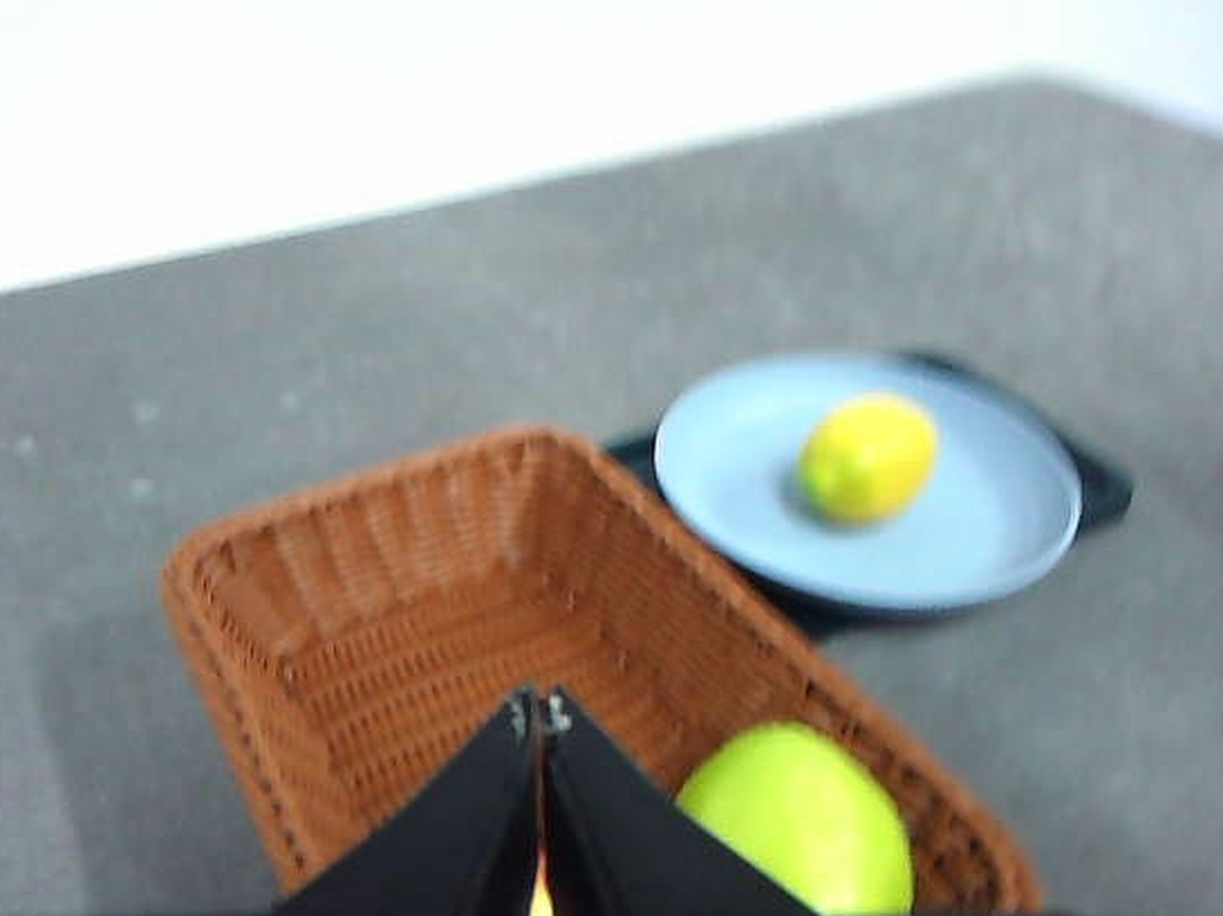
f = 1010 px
**If the robot picked up the plate @ (x=993, y=520), would it need to carry it left or right to reach the brown wicker basket @ (x=359, y=614)?
[A] left
[B] right**
[A]

**In terms of the image's left and right, which way does the brown wicker basket @ (x=359, y=614) go to reach the lemon @ (x=867, y=460)?
[A] right
[B] left**
[A]

**Does the lemon @ (x=867, y=460) span less than 10 cm in width?
[A] Yes
[B] No**
[A]

**How do I get the apple @ (x=782, y=793) to the location of the plate @ (x=993, y=520)? Answer in camera directions: left/right, up/down, forward/back.
[A] 15.3 cm to the left, 7.8 cm down and 20.6 cm forward
[B] 15.3 cm to the right, 7.8 cm up and 20.6 cm forward
[C] 15.3 cm to the left, 7.8 cm up and 20.6 cm forward
[D] 15.3 cm to the right, 7.8 cm down and 20.6 cm forward**
[B]

